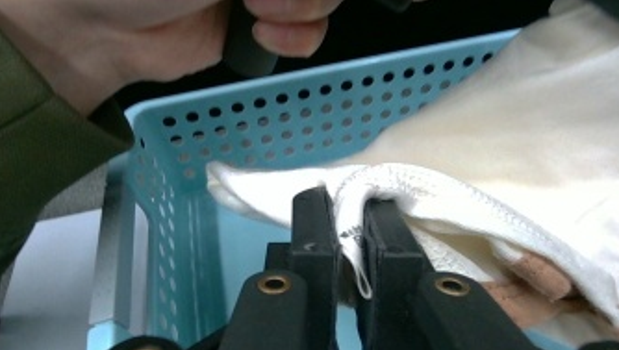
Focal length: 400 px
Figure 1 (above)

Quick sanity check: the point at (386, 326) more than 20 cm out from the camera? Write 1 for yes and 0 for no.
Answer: 0
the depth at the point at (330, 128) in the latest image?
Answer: Around 29.8 cm.
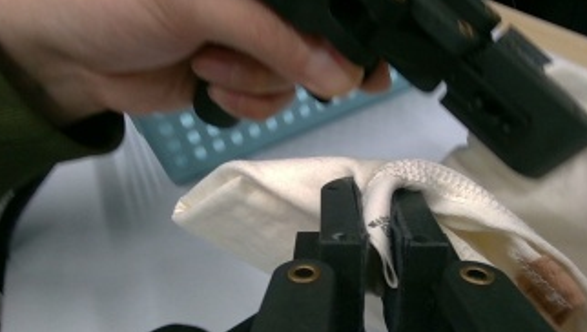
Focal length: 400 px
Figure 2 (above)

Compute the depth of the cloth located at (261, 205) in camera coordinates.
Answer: Around 11.0 cm.
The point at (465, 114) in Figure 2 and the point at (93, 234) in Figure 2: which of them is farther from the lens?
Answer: The point at (93, 234) in Figure 2.
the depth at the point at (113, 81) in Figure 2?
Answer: Around 16.0 cm.
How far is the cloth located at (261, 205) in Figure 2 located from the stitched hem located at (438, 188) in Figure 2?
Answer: Around 4.7 cm.
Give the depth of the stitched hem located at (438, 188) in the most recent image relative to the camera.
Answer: Around 9.0 cm.
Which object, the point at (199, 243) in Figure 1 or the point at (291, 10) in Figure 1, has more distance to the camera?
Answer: The point at (199, 243) in Figure 1.
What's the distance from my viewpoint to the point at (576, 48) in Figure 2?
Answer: Around 42.2 cm.
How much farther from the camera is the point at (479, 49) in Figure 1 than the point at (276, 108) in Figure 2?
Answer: 11.8 cm.
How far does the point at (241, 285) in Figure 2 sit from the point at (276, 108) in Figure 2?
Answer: Around 12.7 cm.
